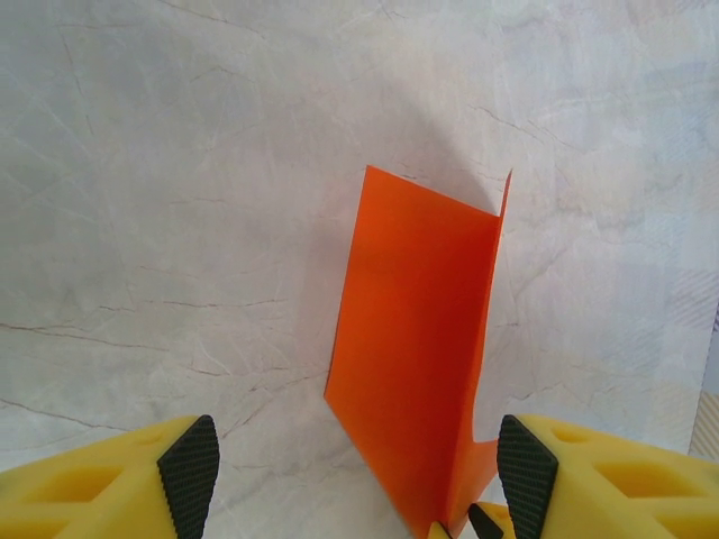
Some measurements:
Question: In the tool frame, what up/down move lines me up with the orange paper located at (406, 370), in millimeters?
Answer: down: 60 mm

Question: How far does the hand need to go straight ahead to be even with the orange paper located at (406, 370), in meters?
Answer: roughly 0.098 m

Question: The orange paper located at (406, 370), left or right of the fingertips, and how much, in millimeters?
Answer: right: 24 mm

